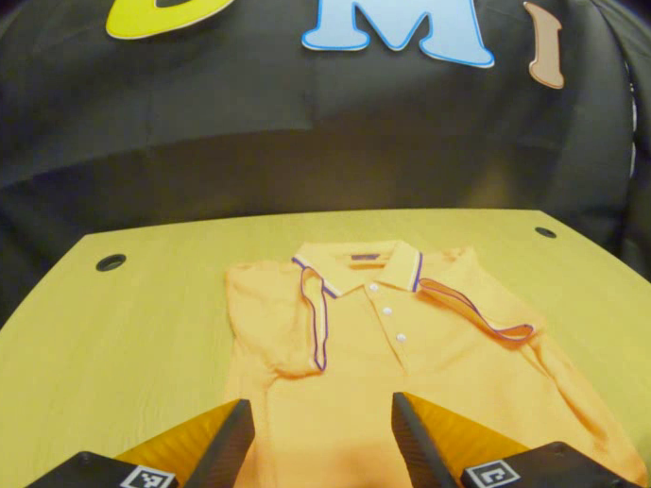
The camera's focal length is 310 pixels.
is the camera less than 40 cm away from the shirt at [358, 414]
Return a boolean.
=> True
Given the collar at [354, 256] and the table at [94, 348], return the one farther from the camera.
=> Of the collar at [354, 256] and the table at [94, 348], the more remote from the camera is the collar.
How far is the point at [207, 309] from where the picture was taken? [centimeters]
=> The point at [207, 309] has a depth from the camera of 32 cm.
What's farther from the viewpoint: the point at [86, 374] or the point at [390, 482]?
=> Given the point at [86, 374] and the point at [390, 482], the farther one from the lens is the point at [86, 374].
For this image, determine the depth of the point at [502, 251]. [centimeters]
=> The range from the camera to the point at [502, 251] is 47 cm.
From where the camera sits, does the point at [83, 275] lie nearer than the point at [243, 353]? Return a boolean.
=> False
